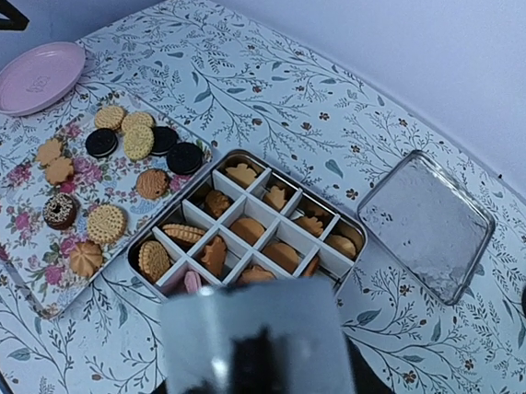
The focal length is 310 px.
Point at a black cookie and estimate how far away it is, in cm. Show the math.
Pixel: (185, 156)
Opposite edges: (167, 158), (202, 158)
Size in the image = 202 - 167 = 35 px
Actual size: about 4.5 cm
Depth = focal length * actual size / size in the image = 310 * 4.5 / 35 = 39.9 cm
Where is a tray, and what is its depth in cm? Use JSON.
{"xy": [34, 251], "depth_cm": 29.5}
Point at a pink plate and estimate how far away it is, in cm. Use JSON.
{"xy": [44, 74], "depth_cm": 46.6}
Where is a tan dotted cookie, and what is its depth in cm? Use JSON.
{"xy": [108, 223], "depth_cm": 32.2}
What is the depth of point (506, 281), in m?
0.35
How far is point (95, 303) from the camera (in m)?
0.28
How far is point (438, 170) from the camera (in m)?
0.44
